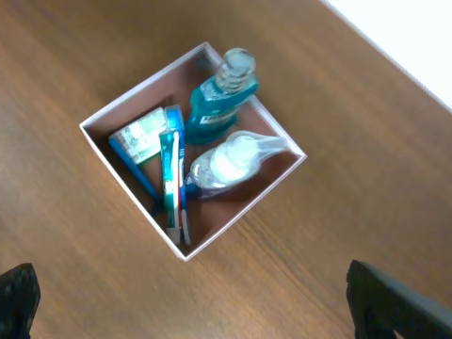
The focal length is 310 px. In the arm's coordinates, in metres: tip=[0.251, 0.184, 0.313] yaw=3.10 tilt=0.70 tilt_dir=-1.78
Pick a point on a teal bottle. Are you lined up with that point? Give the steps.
Teal bottle: at (227, 89)
Going straight down, the gripper lands at: (153, 255)
Offset right in the picture ≈ 0.066 m
Offset up in the picture ≈ 0.169 m
Picture right, in the arm's axes = (cos(yaw), sin(yaw)) = (cos(3.10), sin(3.10)) = (-0.999, 0.042)
Picture up, in the arm's axes = (-sin(yaw), cos(yaw)) = (-0.042, -0.999)
Move = offset right × picture right + offset up × picture up = 0.066 × (-0.999, 0.042) + 0.169 × (-0.042, -0.999) = (-0.073, -0.166) m
New position = tip + move = (0.251, 0.184) + (-0.073, -0.166) = (0.178, 0.018) m
Distance to move = √((-0.073)² + (-0.166)²) = 0.181 m
Lined up (within 0.02 m)? 0.181 ≥ 0.02, so no
